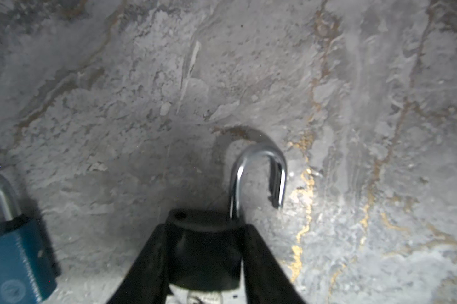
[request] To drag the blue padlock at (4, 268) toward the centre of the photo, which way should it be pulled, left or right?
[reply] Right.
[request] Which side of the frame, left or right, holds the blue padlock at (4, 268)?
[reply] Left.
